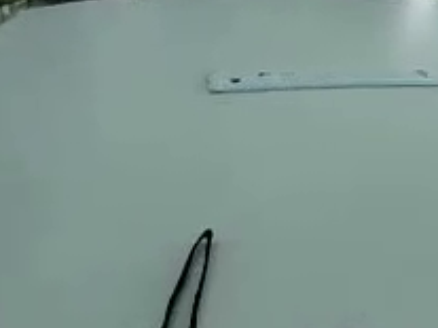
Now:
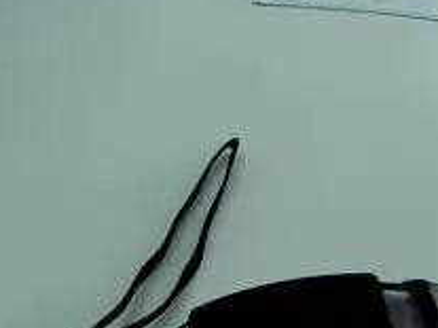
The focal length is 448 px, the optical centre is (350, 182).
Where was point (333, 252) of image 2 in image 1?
[303, 317]
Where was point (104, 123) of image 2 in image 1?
[94, 224]
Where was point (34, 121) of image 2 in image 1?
[31, 225]
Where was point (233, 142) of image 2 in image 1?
[207, 233]
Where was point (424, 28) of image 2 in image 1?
[367, 96]
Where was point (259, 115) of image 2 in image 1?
[227, 204]
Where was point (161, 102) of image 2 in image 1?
[141, 200]
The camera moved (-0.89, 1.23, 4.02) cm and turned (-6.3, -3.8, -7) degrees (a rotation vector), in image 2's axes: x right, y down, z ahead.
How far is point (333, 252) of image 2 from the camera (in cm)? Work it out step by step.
In image 1: (303, 317)
Lens distortion: too large to triangulate
Depth ≈ 18.7 cm
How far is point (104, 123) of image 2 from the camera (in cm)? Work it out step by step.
In image 1: (94, 224)
Lens distortion: too large to triangulate
Depth ≈ 22.4 cm
